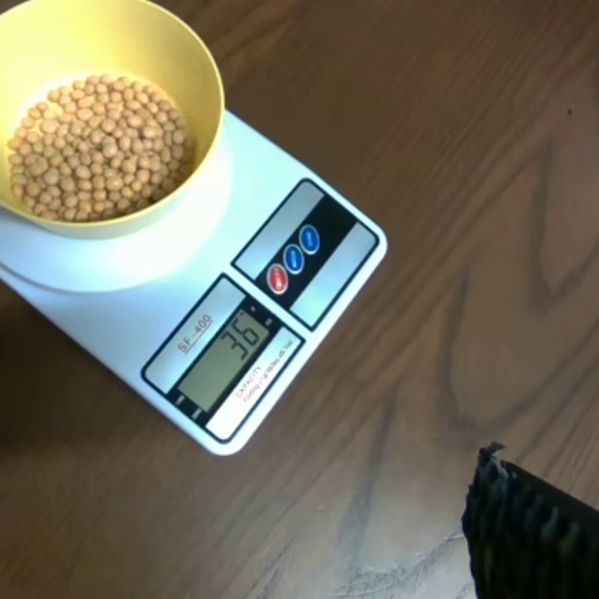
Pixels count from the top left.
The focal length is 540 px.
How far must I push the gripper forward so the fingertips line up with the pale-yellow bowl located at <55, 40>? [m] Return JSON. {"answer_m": 0.221}
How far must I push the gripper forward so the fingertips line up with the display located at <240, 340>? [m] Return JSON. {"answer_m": 0.167}
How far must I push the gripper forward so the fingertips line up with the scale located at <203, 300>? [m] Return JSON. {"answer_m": 0.177}
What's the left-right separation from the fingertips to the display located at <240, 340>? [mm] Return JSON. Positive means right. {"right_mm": 11}
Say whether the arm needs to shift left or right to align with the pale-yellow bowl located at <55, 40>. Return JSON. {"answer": "left"}
